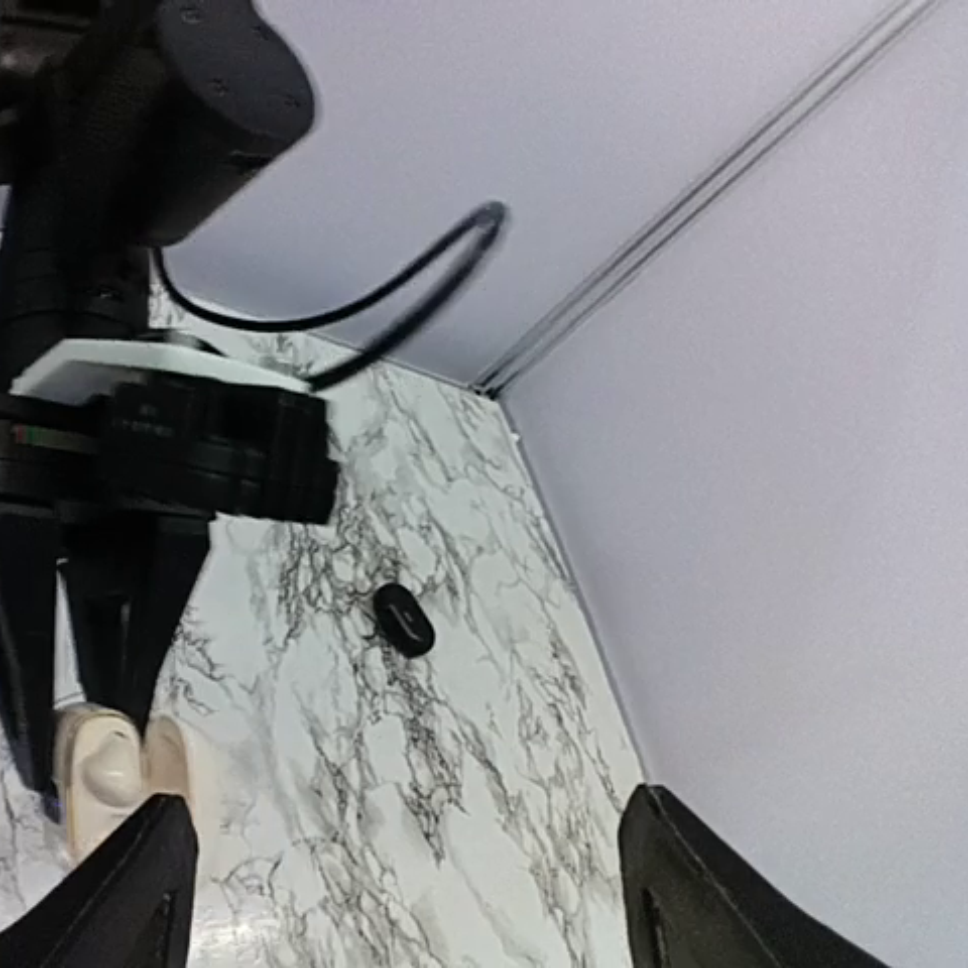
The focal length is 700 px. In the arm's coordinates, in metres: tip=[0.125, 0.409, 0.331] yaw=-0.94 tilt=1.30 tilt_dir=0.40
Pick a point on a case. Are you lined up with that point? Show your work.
Case: pixel (111, 777)
Spot straight below the gripper: (8, 909)
Error right in the image ≈ -0.018 m (measured parallel to the ground, though from here the point appears right of the landing spot)
Error up in the image ≈ 0.027 m
Image right, in the arm's axes = (cos(yaw), sin(yaw)) = (cos(-0.94), sin(-0.94)) = (0.590, -0.808)
Image up, in the arm's axes = (-sin(yaw), cos(yaw)) = (0.808, 0.590)
Move = error right × image right + error up × image up = -0.018 × (0.590, -0.808) + 0.027 × (0.808, 0.590) = (0.011, 0.030) m
Target = tip + move = (0.125, 0.409) + (0.011, 0.030) = (0.136, 0.439) m
Length of the move = √(0.011² + 0.030²) = 0.032 m
Lined up (within 0.02 m)? 0.032 ≥ 0.02, so no
